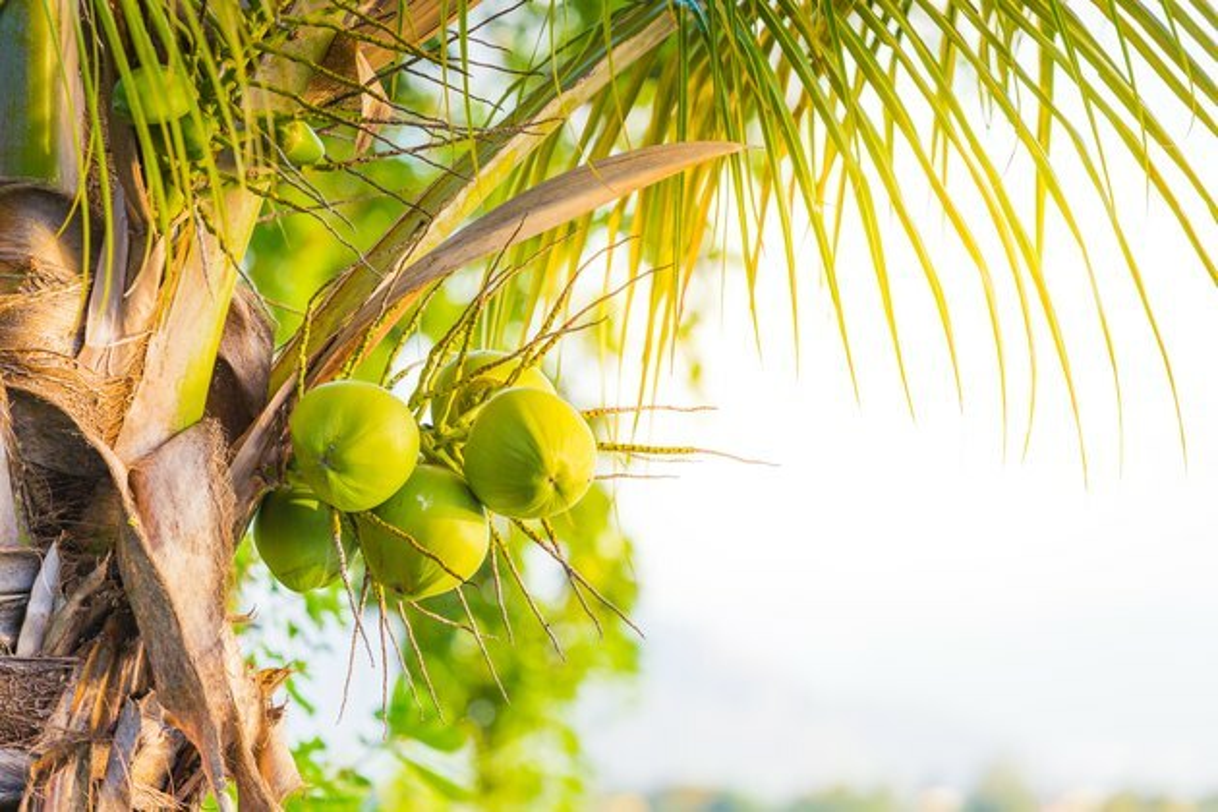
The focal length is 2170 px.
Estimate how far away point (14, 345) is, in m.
2.785
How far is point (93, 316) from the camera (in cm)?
283.7
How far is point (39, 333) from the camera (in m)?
2.801
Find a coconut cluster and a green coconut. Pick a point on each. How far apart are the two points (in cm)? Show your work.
Coconut cluster: pixel (420, 486), depth: about 281.0 cm
Green coconut: pixel (430, 530), depth: about 278.9 cm
Difference across the image: about 5.8 cm
Depth difference = 281.0 - 278.9 = 2.1 cm
Straight-line distance = sqrt(difference across the image^2 + depth difference^2) = sqrt(5.8^2 + 2.1^2) = 6.2 cm
